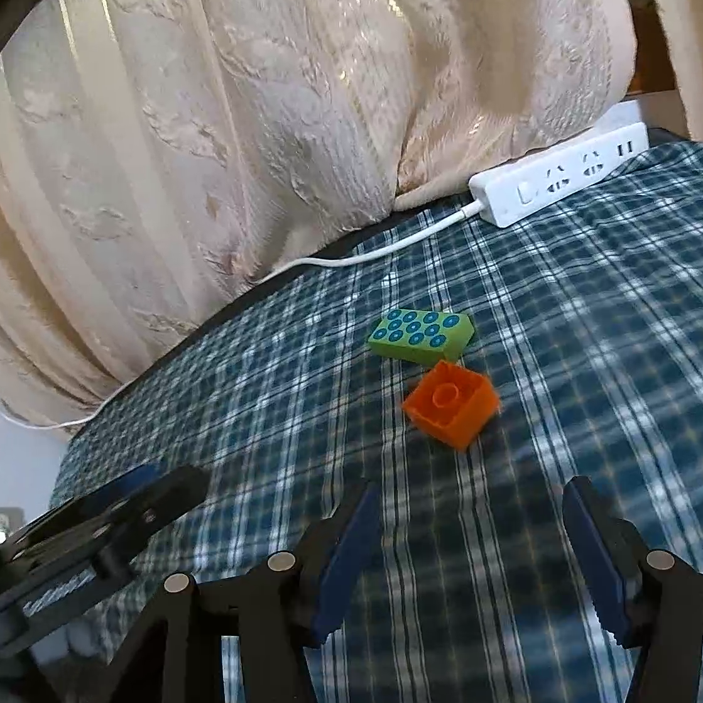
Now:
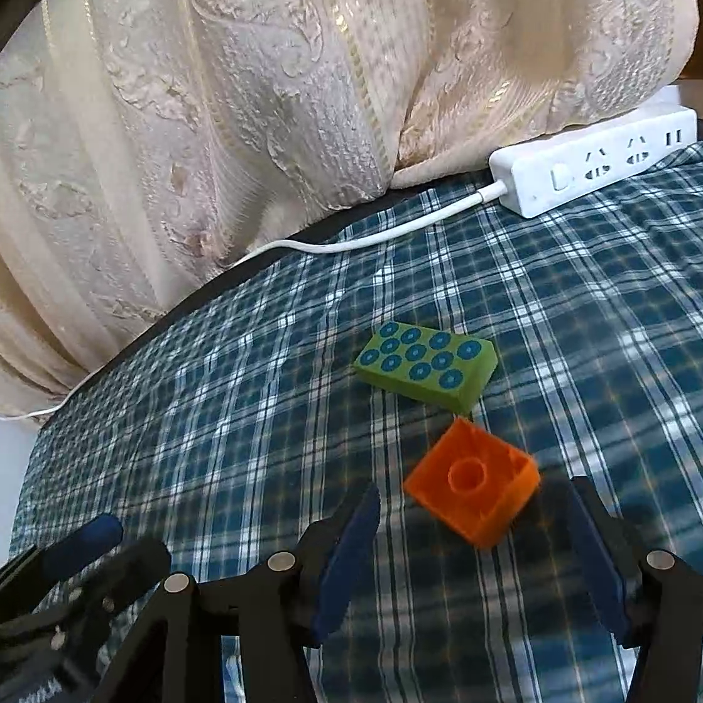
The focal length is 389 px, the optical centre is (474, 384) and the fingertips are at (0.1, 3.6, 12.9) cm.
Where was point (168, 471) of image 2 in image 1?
[213, 442]
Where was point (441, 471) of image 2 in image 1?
[428, 393]
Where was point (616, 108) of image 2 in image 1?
[569, 131]
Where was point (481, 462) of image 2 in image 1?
[455, 385]
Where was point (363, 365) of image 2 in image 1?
[375, 339]
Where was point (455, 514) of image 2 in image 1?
[438, 421]
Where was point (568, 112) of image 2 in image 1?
[526, 139]
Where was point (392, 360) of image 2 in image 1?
[396, 334]
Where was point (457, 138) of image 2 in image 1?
[444, 166]
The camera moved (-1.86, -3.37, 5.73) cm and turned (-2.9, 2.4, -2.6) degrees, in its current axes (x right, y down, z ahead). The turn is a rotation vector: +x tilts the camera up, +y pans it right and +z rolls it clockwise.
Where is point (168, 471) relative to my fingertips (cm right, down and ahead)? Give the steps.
Same point in image 1: (213, 442)
Lens distortion: too large to triangulate
Estimated depth ≈ 19.4 cm
Right of the camera ≈ -20.3 cm
Down from the camera ≈ 5.8 cm
From the fingertips = (right, down, depth) − fingertips = (-20.3, 5.8, 19.4) − (0.1, 3.6, 12.9) = (-20.4, 2.2, 6.5) cm
Would the fingertips close on that exact spot? no
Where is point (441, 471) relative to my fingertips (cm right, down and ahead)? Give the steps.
Same point in image 1: (428, 393)
Lens distortion: small
Corrected for the turn = (428, 393) rotated by (2.9, -2.4, 2.6) degrees = (411, 371)
Disparity in y = 371 − 471 = -100 px
Pixels from centre = 371 − 384 = -13 px
Depth = (focal length × move down − pixels from centre × move ahead) ÷ disparity = (389 × (-3.37) − (-13) × 5.73) ÷ (-100) = (-1310.93 − (-74.49)) ÷ (-100) = -1236.44 ÷ (-100) = 12.4 cm
Right of the camera = (x − centre x) × depth ÷ focal length = (441 − 474) × 12.4 ÷ 389 = -1.1 cm
Down from the camera = (y − centre y) × depth ÷ focal length = (471 − 384) × 12.4 ÷ 389 = 2.8 cm
From the fingertips = (right, down, depth) − fingertips = (-1.1, 2.8, 12.4) − (0.1, 3.6, 12.9) = (-1.2, -0.8, -0.5) cm
Would the fingertips close on that exact spot? yes
